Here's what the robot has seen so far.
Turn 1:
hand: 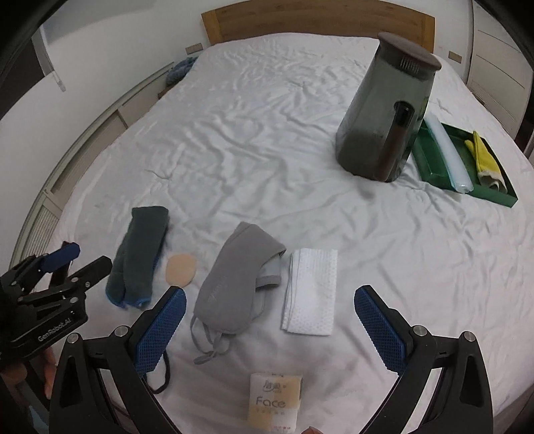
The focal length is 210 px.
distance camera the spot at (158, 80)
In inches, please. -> About 43.8 in from the camera.
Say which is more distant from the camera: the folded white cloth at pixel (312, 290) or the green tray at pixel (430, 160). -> The green tray is further.
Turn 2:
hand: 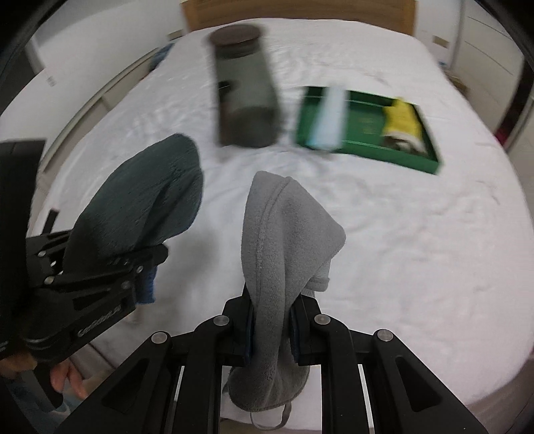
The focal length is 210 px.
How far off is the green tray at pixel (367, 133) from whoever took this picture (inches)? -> Its depth is about 13.5 in.
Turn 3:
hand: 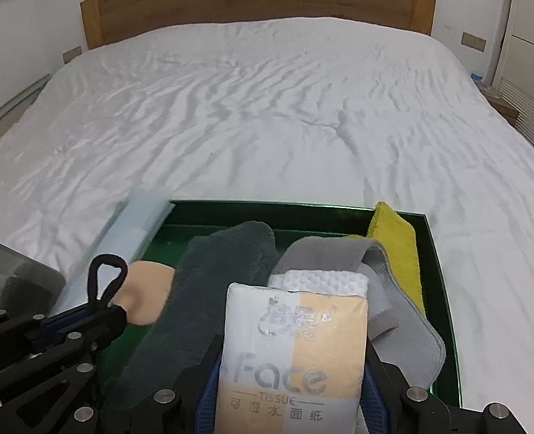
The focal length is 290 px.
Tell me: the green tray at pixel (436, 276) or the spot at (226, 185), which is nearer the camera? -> The green tray at pixel (436, 276) is the nearer one.
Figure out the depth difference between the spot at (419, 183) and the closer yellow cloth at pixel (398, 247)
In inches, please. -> Estimated 2.8 in.
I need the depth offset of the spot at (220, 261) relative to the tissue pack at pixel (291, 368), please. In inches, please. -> Looks like 3.5 in.
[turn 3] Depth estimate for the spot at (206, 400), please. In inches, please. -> About 2.8 in.
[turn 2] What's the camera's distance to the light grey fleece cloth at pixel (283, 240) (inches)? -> Roughly 3.9 in.
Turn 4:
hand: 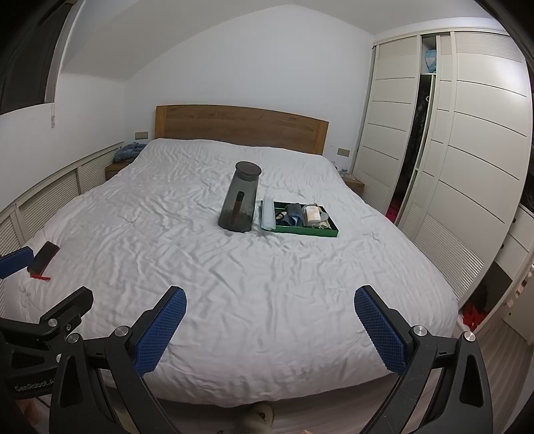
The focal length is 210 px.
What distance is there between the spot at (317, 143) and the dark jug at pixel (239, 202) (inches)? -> Around 63.5 in, point to point.
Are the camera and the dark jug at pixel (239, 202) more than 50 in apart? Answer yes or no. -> No.
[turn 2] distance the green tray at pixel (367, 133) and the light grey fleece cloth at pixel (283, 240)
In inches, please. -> 14.1 in or so.
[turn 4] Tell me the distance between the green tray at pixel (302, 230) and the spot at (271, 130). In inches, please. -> About 56.1 in apart.
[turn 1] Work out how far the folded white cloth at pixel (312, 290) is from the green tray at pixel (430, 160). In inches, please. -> Approximately 13.0 in.
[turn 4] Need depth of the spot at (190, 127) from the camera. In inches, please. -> Its depth is about 65.5 in.
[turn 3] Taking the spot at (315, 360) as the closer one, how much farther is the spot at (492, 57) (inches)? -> Approximately 34.1 in.
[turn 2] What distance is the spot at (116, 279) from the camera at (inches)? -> 4.5 in from the camera.
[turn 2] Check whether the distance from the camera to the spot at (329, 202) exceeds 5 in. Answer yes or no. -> Yes.
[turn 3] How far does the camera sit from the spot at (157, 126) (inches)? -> 14.8 in, roughly.
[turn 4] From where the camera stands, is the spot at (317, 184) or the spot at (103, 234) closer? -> Should be the spot at (103, 234).
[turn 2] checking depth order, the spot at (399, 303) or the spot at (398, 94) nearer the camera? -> That's the spot at (399, 303).
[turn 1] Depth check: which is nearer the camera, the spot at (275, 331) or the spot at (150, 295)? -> The spot at (275, 331) is closest.
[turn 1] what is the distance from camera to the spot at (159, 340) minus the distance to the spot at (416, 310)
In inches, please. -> Something like -4.5 in.
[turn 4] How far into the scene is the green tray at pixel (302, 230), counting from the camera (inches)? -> About 28.3 in from the camera.
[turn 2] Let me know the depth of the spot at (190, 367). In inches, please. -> Close to 2.0 in.
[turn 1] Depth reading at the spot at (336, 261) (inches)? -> About 9.0 in from the camera.
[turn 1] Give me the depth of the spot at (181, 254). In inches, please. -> I'd say 10.3 in.
